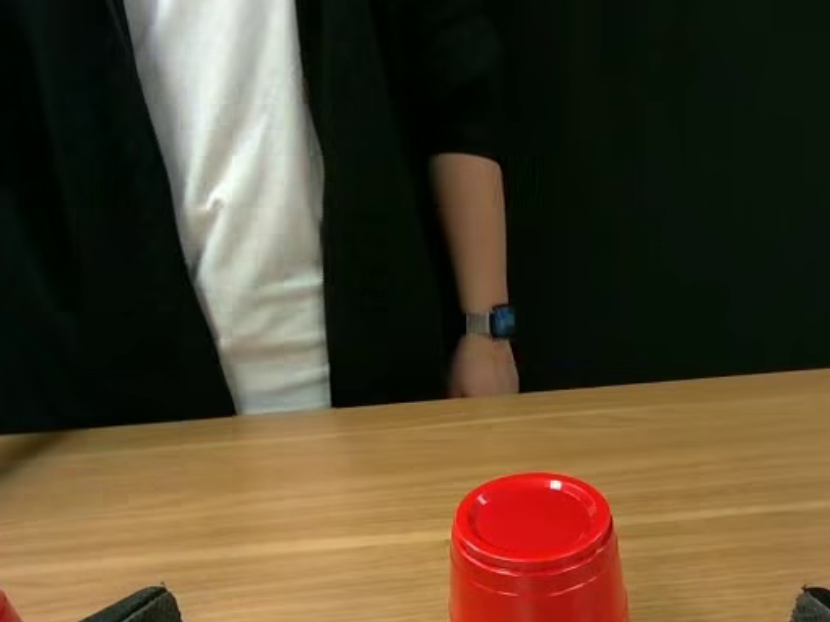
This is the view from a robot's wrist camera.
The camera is 10.1 inches above the table.
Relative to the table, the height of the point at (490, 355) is 1.1 inches.
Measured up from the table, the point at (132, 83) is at 12.6 inches.
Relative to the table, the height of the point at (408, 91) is 11.6 inches.
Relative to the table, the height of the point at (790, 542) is 0.0 inches.
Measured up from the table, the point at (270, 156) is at 9.8 inches.
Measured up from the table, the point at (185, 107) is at 11.7 inches.
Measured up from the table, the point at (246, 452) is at 0.0 inches.
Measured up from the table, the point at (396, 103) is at 11.2 inches.
